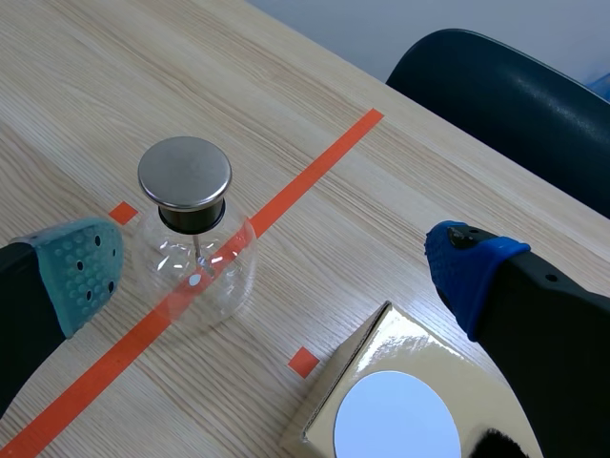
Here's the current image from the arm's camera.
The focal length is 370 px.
The photo places point x=526, y=206 at a depth of 0.456 meters.
The scene depth at point x=526, y=209 is 0.453 meters.
The distance from the camera to point x=326, y=125 is 0.468 meters.
Of point x=252, y=285 and point x=434, y=440, the one farther from the camera is point x=252, y=285.
Point x=252, y=285 and point x=434, y=440 sit about 0.194 meters from each other.
From the lens, point x=25, y=223 is about 0.328 meters away.
